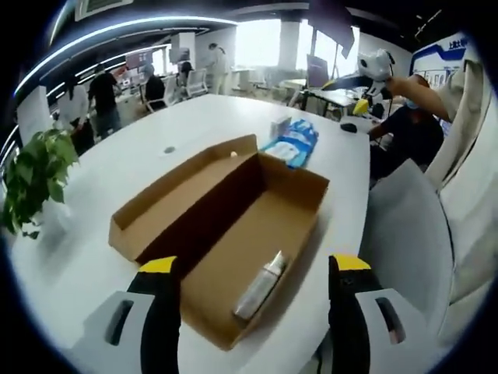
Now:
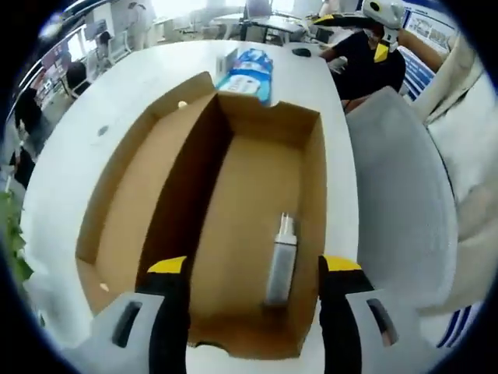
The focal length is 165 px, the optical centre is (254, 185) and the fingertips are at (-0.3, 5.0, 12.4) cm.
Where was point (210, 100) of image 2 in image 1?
[250, 157]
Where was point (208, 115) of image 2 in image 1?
[244, 169]
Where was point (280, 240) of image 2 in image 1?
[269, 268]
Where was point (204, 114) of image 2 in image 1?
[240, 168]
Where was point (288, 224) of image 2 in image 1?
[278, 260]
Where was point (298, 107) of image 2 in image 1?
[314, 174]
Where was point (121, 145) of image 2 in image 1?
[176, 170]
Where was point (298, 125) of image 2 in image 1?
[312, 189]
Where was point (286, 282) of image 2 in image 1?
[257, 301]
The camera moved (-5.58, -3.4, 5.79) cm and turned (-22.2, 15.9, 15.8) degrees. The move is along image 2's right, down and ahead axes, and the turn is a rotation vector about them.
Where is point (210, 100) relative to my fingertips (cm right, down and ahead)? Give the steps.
In image 1: (250, 157)
Lens distortion: too large to triangulate
Depth by eye ≈ 19.3 cm
Right of the camera ≈ -5.9 cm
Down from the camera ≈ -11.2 cm
From the fingertips = (right, down, depth) - fingertips = (-5.9, -11.2, 19.3) - (-0.3, 5.0, 12.4) = (-5.6, -16.2, 6.9) cm
Would the fingertips close on that exact spot? no
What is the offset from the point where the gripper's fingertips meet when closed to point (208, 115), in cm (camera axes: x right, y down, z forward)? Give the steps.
In image 1: (244, 169)
Lens distortion: too large to triangulate
Depth by eye ≈ 19.8 cm
Right of the camera ≈ -6.2 cm
Down from the camera ≈ -9.2 cm
From the fingertips = (right, down, depth) - fingertips = (-6.2, -9.2, 19.8) - (-0.3, 5.0, 12.4) = (-5.9, -14.2, 7.4) cm
Would the fingertips close on that exact spot? no
